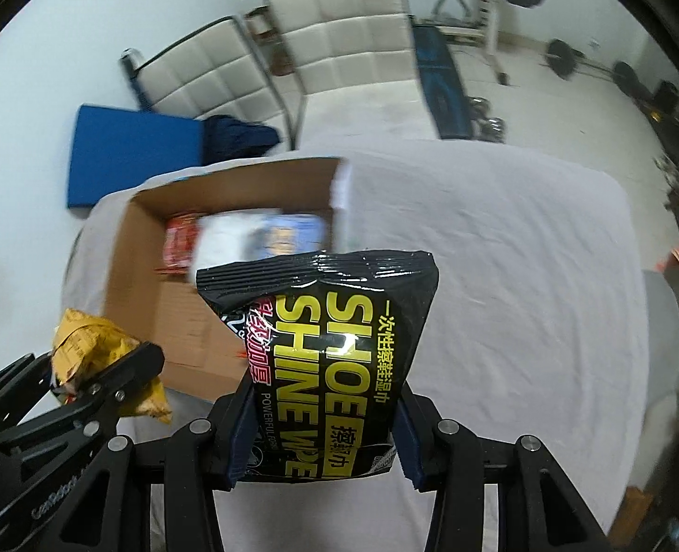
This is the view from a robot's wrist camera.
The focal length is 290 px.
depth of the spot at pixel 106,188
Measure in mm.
The camera is 532mm from the spot at pixel 106,188.
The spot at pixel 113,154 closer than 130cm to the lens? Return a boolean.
true
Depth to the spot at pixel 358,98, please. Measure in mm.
About 823mm from the camera.
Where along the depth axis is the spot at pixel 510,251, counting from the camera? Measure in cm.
31.5cm, roughly.
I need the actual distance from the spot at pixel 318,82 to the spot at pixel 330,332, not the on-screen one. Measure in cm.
They're about 100.2cm apart.
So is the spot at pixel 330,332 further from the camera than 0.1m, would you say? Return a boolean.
false
